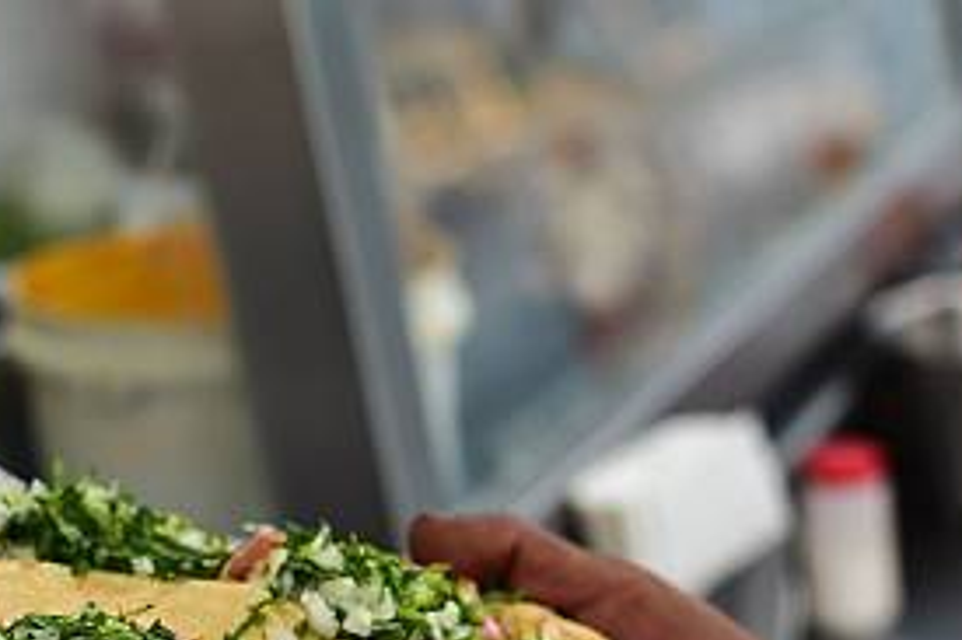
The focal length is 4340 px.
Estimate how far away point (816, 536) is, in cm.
255.5
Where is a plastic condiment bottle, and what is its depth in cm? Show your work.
Pixel: (851, 540)
Edges: (844, 438), (858, 638)
Apparent size = sqrt((858 - 844)**2 + (638 - 438)**2) = 200 px
Physical size ~ 11.7 cm
Depth = focal length * physical size / apparent size = 4340 * 11.7 / 200 = 253.9 cm
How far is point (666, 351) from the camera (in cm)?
252.4
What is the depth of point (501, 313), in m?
2.35
